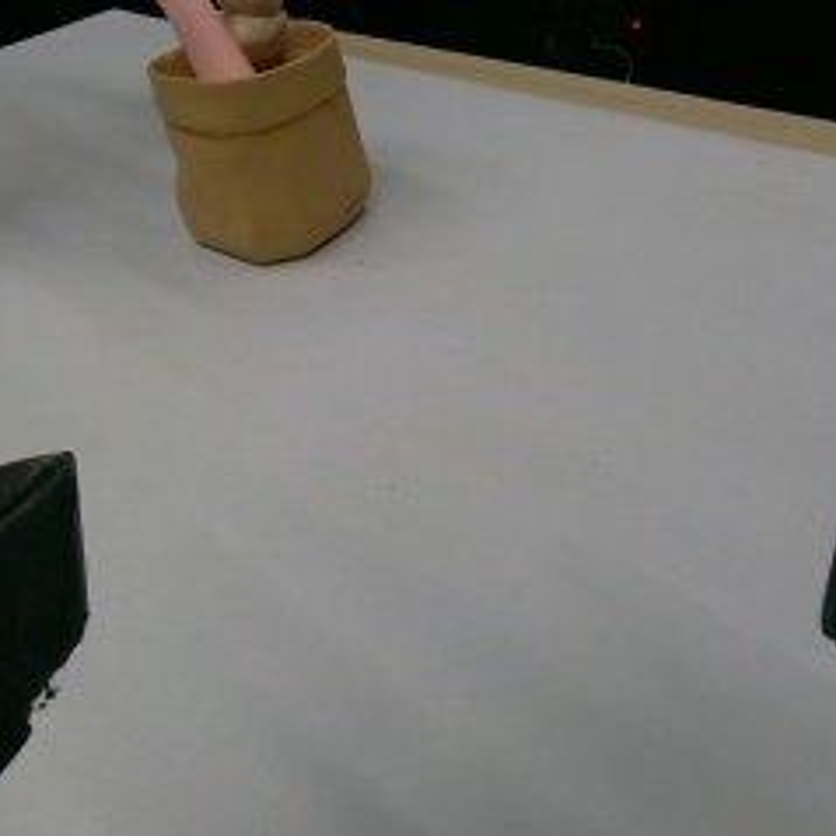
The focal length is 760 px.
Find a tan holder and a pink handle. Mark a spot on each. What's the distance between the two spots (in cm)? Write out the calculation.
Tan holder: pixel (260, 131), depth ≈ 28.3 cm
Pink handle: pixel (222, 64), depth ≈ 29.7 cm
Difference in the image plane ≈ 3.6 cm
Depth difference = 29.7 - 28.3 = 1.4 cm
Total distance = √(difference in the image plane² + depth difference²) = √(3.6² + 1.4²) = 3.9 cm
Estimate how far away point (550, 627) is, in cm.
18.8
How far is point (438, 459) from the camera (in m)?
0.233
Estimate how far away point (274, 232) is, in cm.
31.1
